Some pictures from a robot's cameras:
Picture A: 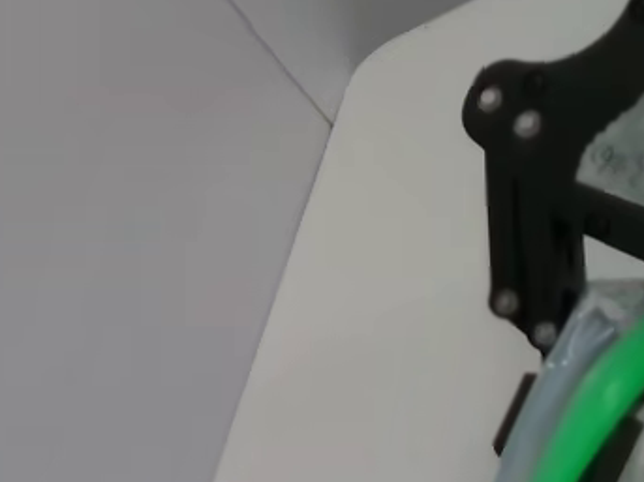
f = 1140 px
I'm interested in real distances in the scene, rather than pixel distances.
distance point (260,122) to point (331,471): 234 millimetres.
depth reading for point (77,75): 524 millimetres.
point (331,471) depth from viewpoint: 465 millimetres.
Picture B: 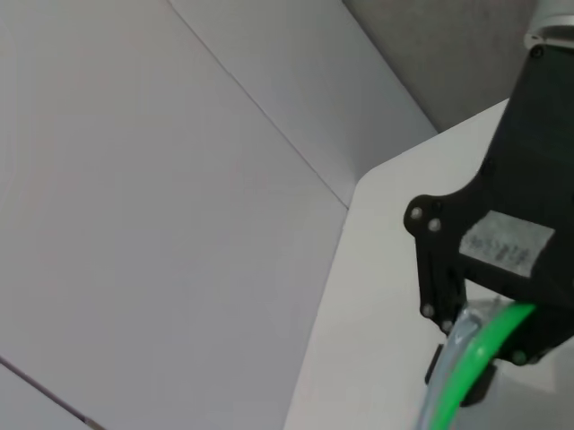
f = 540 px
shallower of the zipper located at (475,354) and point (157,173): The zipper located at (475,354).
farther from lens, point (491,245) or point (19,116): Point (19,116).
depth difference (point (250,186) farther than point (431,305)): 376 millimetres.
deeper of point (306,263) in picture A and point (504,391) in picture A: Point (306,263) in picture A.
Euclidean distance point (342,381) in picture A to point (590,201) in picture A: 319 millimetres.
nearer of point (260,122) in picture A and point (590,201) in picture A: Point (590,201) in picture A.
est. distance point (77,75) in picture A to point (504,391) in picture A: 241 millimetres.
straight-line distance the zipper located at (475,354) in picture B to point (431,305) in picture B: 38 millimetres.
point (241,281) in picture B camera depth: 514 millimetres.
